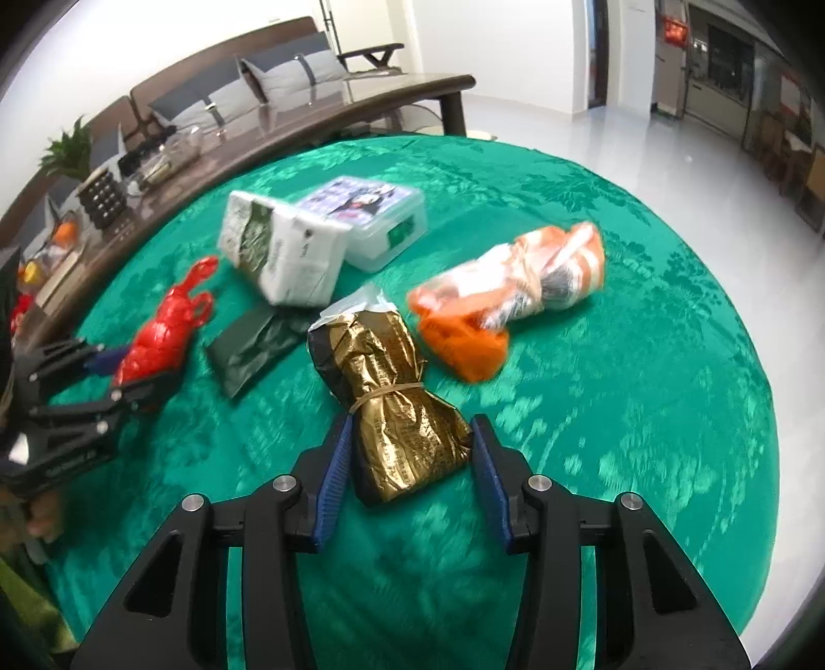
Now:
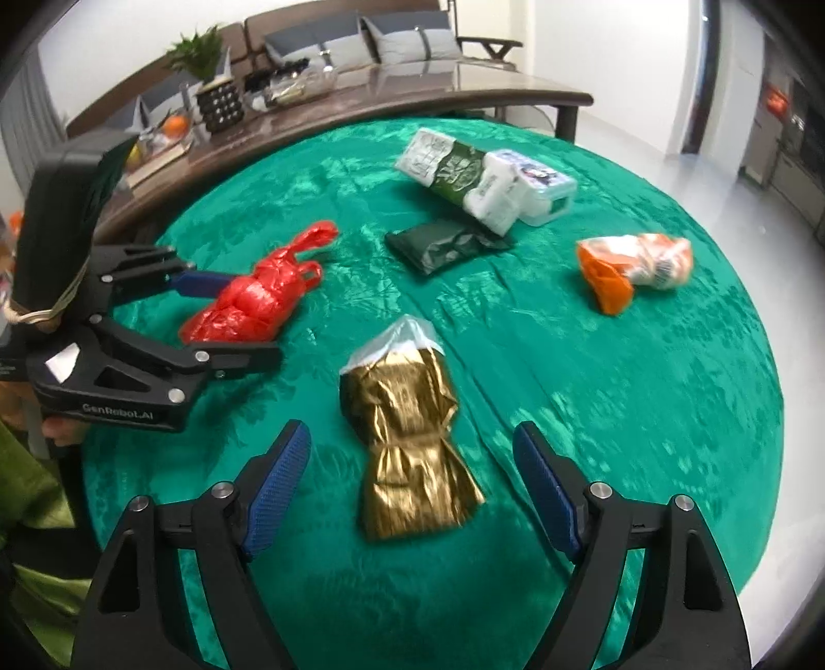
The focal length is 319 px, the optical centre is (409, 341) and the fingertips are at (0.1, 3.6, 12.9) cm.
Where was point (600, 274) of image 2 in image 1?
[446, 335]
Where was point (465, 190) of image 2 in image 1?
[260, 268]
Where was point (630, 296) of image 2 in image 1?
[502, 350]
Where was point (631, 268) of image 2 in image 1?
[496, 309]
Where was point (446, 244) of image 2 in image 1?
[250, 347]
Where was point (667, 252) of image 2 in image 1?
[560, 255]
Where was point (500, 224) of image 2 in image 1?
[314, 295]
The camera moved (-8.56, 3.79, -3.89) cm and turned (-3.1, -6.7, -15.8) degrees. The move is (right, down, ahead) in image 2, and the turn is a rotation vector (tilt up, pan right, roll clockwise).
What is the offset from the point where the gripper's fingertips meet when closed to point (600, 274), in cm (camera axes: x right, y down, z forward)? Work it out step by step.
Match in image 1: (446, 335)
Lens distortion: too large to triangulate
Depth by eye: about 16.5 cm
Right of the camera: about 11.6 cm
Down from the camera: about -4.0 cm
Offset = (right, down, depth) - fingertips = (11.6, -4.0, 16.5) - (0.1, 3.6, 12.9) = (11.5, -7.6, 3.6) cm
Between the fingers? no
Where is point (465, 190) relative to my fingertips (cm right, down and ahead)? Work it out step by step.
Match in image 1: (260, 268)
Lens distortion: too large to triangulate
Depth by eye: about 19.9 cm
Right of the camera: about 3.8 cm
Down from the camera: about -10.4 cm
Offset = (right, down, depth) - fingertips = (3.8, -10.4, 19.9) - (0.1, 3.6, 12.9) = (3.7, -14.0, 7.0) cm
Between the fingers? no
